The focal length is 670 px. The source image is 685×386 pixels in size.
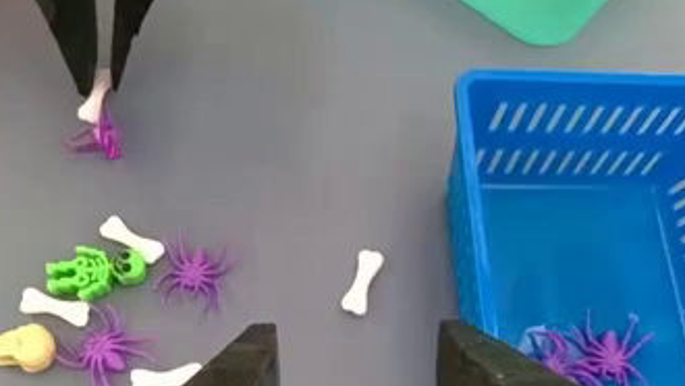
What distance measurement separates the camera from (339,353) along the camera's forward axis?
0.242 m

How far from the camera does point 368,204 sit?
0.886ft

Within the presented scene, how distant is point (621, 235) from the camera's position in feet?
0.906

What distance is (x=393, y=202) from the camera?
0.891ft

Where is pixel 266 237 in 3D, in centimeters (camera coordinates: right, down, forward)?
(-2.9, 1.7, 25.8)

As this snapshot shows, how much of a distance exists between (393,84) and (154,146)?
10.4 centimetres

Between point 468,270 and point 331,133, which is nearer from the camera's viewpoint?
point 468,270

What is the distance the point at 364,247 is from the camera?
0.859 ft

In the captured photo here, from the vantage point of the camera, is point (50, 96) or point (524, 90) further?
point (50, 96)

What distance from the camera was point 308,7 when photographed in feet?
1.016

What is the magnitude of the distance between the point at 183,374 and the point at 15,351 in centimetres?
5.7

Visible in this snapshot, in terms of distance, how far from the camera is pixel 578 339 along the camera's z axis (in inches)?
9.97

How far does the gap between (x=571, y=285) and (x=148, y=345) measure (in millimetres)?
160

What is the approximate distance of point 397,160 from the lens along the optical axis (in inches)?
11.05

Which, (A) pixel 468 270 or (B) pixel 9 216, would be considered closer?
(A) pixel 468 270

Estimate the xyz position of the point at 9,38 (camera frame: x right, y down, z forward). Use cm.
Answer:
(-14.2, -6.6, 28.3)

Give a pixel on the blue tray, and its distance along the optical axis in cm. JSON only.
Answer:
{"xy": [669, 252], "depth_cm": 27.4}

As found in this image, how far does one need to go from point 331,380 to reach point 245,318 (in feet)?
0.125
